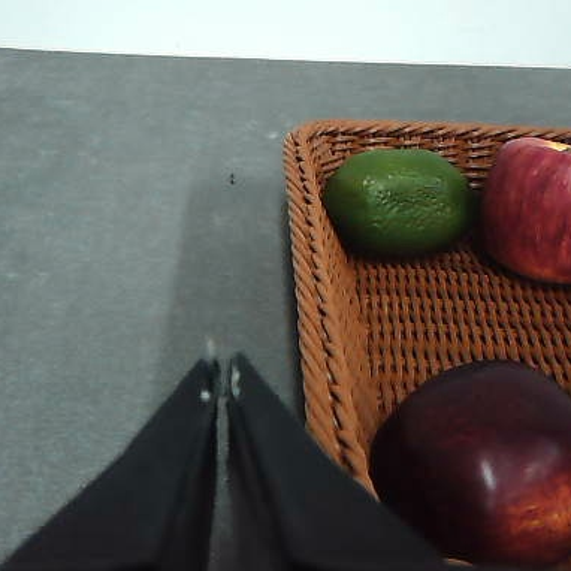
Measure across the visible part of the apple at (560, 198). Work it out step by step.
Physical size: about 6.6 cm
Opposite edges: (546, 280), (569, 147)
Size in the image = sqrt((569 - 546)^2 + (280 - 147)^2) = 135 px
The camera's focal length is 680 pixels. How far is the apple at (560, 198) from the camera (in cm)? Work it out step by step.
Distance = focal length * physical size / size in the image = 680 * 6.6 / 135 = 33.2 cm
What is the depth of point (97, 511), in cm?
7.7
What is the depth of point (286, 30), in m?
0.72
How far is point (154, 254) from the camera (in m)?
0.39
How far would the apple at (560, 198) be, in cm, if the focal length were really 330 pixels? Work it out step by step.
Distance = focal length * physical size / size in the image = 330 * 6.6 / 135 = 16.1 cm
